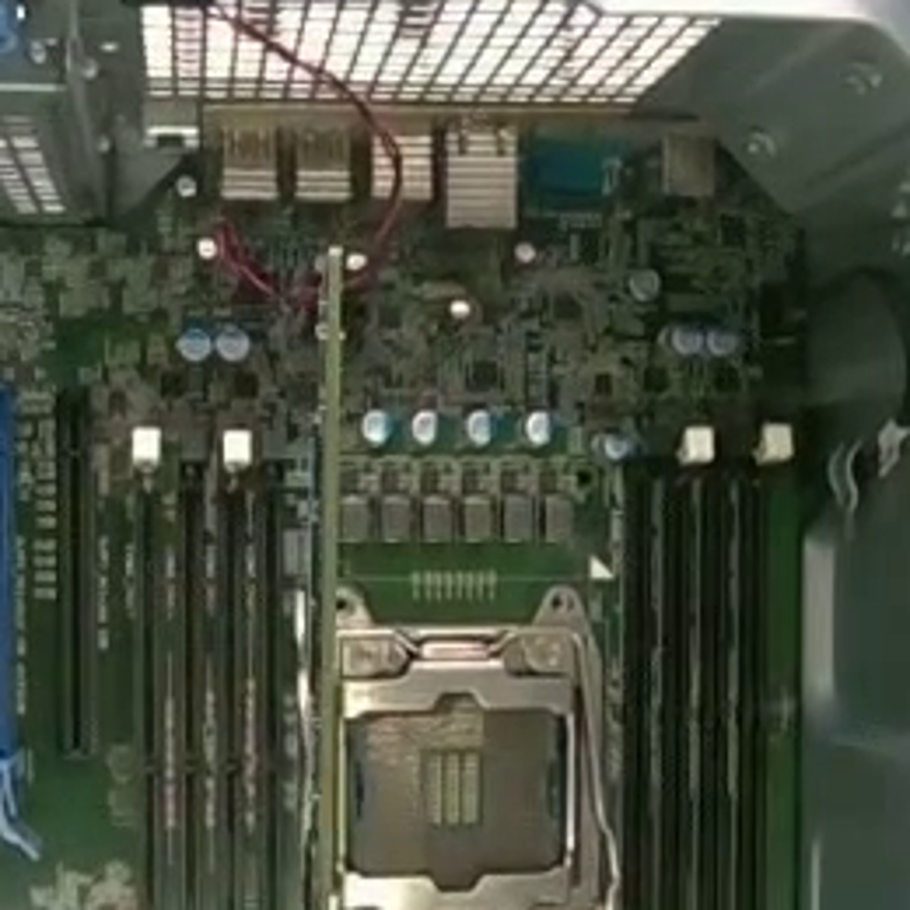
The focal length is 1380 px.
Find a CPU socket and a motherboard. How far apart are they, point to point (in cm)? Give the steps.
CPU socket: at (481, 848), depth ≈ 35.1 cm
Motherboard: at (61, 621), depth ≈ 33.9 cm
Gap across the image ≈ 12.0 cm
Depth gap = 35.1 - 33.9 = 1.2 cm
Straight-line distance = √(gap across the image² + depth gap²) = √(12.0² + 1.2²) = 12.1 cm
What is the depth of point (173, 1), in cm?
21.8
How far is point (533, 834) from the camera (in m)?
0.353
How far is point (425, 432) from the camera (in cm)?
34.2
